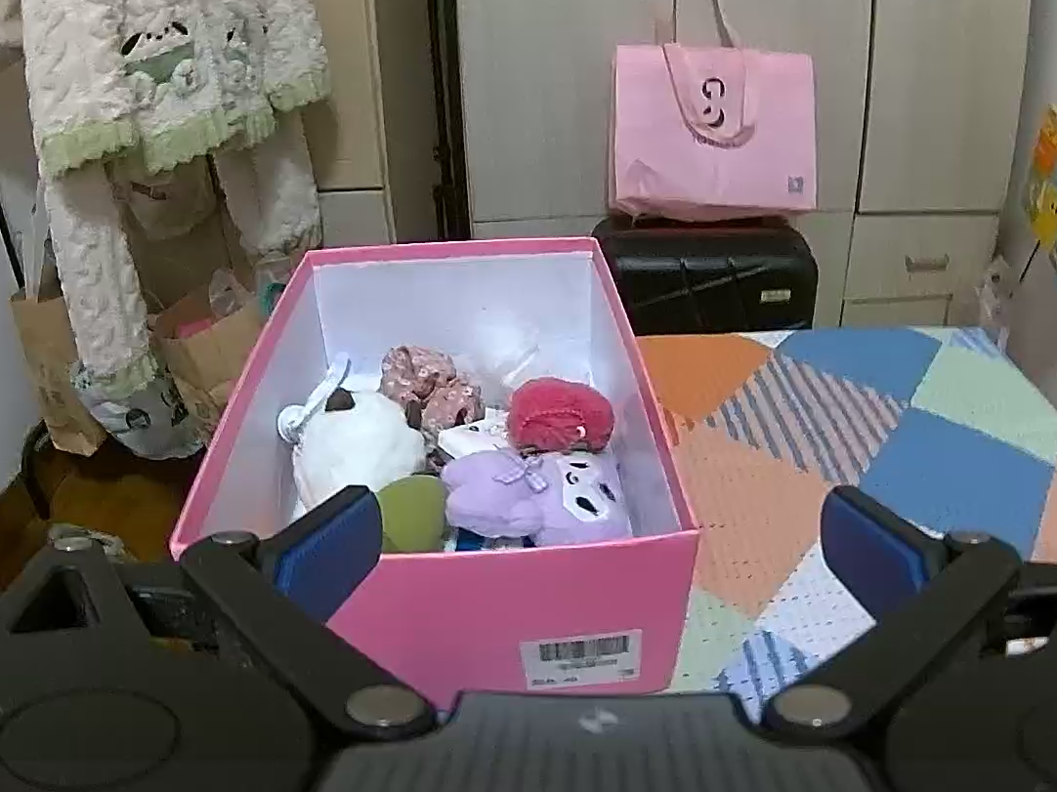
To head to the red pompom, should the pink box seen at 452,623 move down or up in the image?

up

Judging by depth from the camera, is the red pompom closer or farther than the pink box seen at 452,623?

farther

Quick check: is the red pompom too wide for fingers that open to 1.7 cm? Write 1 for yes and 0 for no.

1

If the robot picked up the purple plush and carried it over to the pink box seen at 452,623, would it move up or down in the image?

down

